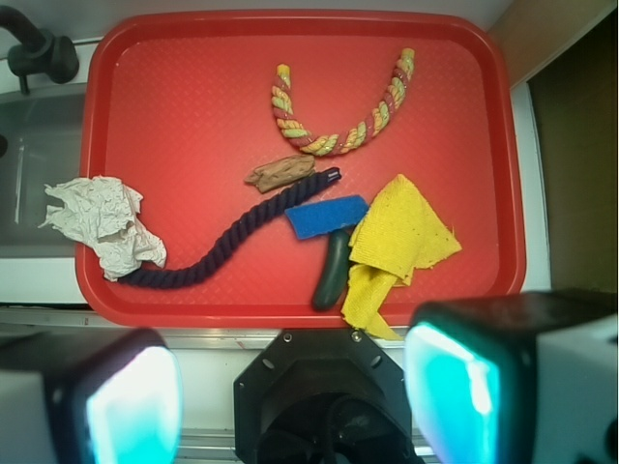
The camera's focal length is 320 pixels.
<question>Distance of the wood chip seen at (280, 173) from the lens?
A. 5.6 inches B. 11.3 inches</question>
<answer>B. 11.3 inches</answer>
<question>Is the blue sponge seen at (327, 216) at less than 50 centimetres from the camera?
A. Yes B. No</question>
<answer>A. Yes</answer>
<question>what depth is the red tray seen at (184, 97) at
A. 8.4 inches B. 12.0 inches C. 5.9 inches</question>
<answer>B. 12.0 inches</answer>
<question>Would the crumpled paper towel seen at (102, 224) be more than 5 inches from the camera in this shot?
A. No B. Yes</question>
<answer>B. Yes</answer>
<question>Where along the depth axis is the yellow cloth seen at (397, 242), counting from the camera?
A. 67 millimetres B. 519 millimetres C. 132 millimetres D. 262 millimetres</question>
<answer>D. 262 millimetres</answer>
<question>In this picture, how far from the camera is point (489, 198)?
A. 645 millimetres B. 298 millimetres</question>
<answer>B. 298 millimetres</answer>
